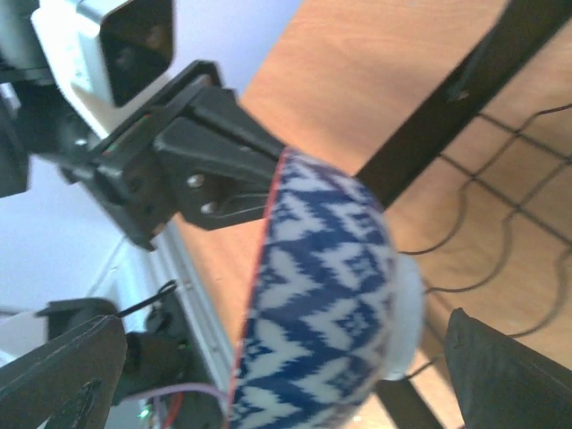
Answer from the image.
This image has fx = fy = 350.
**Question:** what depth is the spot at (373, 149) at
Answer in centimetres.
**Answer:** About 33.1 cm from the camera.

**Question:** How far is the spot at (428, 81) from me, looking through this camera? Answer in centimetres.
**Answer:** Around 31.4 cm.

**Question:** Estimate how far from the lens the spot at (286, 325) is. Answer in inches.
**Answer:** It's 3.4 in away.

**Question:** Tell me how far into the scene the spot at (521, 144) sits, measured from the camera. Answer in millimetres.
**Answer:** Somewhere near 242 mm.

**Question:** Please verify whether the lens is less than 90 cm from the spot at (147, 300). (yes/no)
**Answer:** Yes.

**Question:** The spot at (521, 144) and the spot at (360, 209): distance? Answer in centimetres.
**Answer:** roughly 19.9 cm

